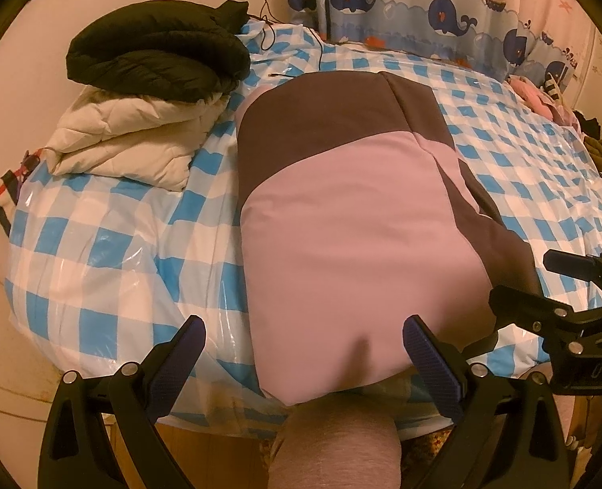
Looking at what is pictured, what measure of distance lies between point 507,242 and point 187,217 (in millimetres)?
381

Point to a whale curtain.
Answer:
[444,20]

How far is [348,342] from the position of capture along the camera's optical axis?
0.149 m

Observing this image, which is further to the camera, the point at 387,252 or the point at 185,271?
the point at 185,271

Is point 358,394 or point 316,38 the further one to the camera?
point 316,38

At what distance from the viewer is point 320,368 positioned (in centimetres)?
15.0

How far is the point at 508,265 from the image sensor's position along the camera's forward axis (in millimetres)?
149

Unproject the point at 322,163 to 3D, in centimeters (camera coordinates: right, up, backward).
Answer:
(1.8, 6.9, -20.3)

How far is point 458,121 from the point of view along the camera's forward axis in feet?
1.788

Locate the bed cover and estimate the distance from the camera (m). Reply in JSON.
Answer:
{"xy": [104, 244], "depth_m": 0.251}

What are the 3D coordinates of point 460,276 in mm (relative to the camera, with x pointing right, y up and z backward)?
(114, -22, -149)

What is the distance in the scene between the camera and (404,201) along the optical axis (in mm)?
180

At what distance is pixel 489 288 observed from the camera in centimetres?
14.2

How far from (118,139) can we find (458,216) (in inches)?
17.60

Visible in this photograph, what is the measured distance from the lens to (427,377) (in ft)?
0.269

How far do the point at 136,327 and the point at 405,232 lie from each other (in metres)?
0.299

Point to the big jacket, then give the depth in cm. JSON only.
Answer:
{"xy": [360, 244], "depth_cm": 17.0}

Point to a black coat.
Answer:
[157, 48]

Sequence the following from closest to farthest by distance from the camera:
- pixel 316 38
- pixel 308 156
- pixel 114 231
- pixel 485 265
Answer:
pixel 485 265
pixel 308 156
pixel 114 231
pixel 316 38

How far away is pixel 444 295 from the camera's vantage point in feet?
0.480

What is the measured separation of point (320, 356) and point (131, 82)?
1.279ft

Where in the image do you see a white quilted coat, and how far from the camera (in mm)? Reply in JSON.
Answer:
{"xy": [124, 144], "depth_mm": 285}
